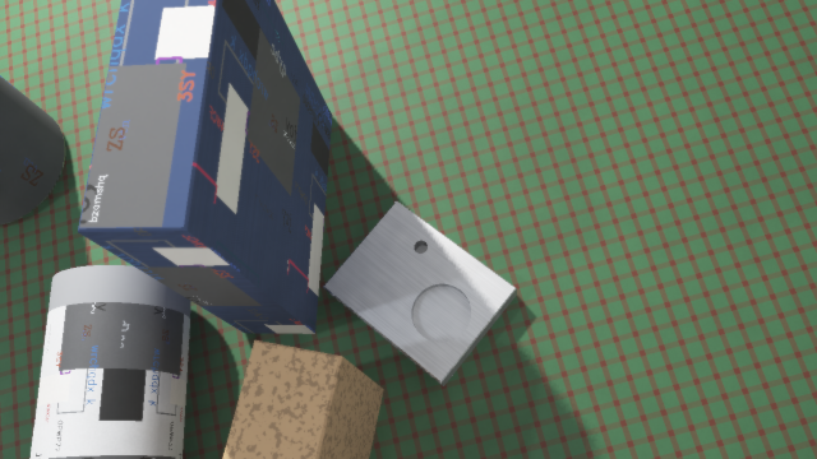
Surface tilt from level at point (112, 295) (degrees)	21 deg
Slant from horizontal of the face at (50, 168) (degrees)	90 deg
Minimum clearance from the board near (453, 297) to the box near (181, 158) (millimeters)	4 millimetres
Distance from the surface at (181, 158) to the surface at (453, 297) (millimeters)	147 millimetres
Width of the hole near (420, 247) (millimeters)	6 millimetres
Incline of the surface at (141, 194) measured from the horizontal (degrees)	0 deg
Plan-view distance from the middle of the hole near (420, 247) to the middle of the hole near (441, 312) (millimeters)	30 millimetres
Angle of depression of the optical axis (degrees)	69 deg
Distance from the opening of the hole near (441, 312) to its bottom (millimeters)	4 millimetres
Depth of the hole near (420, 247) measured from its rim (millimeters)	6 millimetres
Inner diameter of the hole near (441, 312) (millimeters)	25 millimetres
